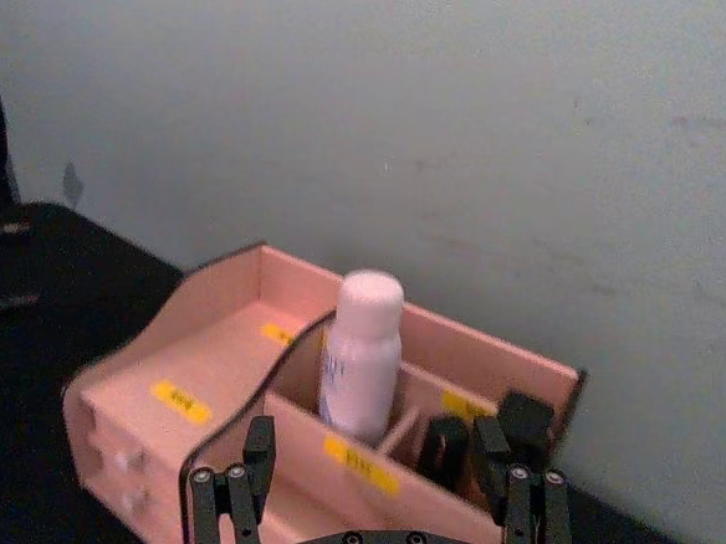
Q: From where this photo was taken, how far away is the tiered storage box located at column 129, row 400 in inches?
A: 12.3 inches
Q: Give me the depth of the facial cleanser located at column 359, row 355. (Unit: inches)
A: 10.4 inches
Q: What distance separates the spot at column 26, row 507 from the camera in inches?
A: 12.8 inches
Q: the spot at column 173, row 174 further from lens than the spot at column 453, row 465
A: yes
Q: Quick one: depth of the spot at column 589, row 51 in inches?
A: 12.4 inches
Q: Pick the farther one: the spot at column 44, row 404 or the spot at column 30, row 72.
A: the spot at column 30, row 72
